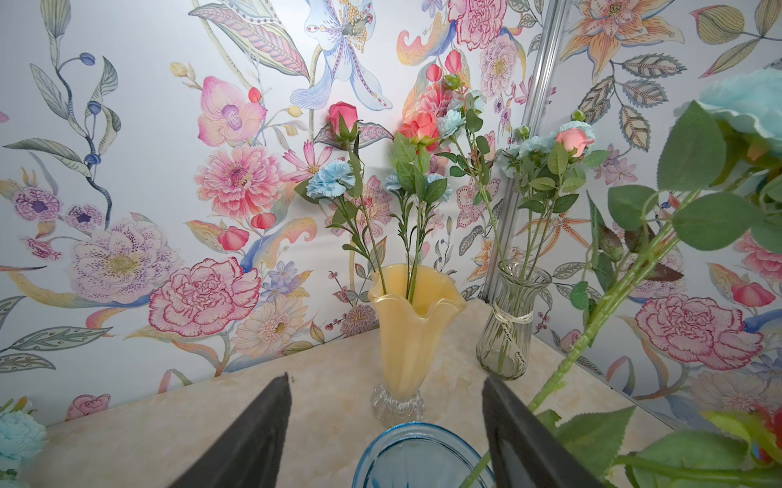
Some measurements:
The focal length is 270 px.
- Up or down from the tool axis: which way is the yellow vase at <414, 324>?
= down
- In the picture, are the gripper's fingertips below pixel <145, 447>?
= no
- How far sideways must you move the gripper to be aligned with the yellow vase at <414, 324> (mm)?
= right: 35
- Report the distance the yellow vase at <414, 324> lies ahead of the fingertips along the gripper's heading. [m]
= 0.206
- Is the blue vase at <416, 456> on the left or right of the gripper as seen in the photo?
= right
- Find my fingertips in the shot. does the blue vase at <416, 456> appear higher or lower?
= lower
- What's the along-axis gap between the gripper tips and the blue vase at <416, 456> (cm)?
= 5.1
